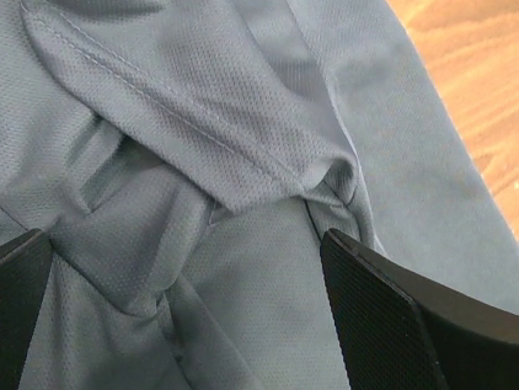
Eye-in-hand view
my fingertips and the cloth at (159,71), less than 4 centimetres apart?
Nope
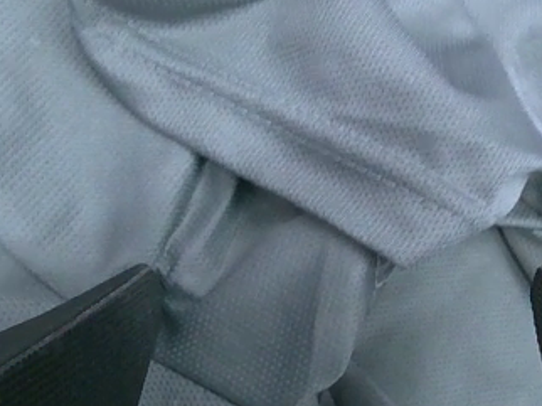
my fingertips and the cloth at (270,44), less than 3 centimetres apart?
Nope
